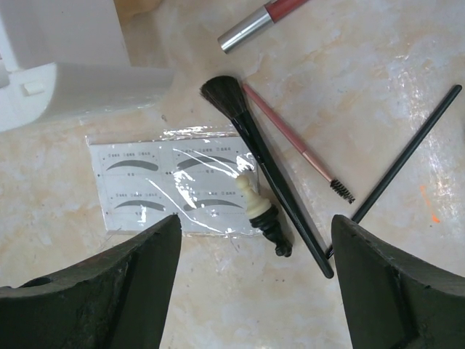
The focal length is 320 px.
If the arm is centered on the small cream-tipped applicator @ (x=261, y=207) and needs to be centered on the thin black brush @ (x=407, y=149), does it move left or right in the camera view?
right

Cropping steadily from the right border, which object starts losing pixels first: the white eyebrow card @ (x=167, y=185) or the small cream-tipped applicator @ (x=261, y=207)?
the small cream-tipped applicator

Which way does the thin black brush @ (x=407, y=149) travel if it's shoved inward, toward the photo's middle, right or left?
left

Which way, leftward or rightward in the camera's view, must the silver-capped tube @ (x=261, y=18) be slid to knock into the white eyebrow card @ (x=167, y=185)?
leftward

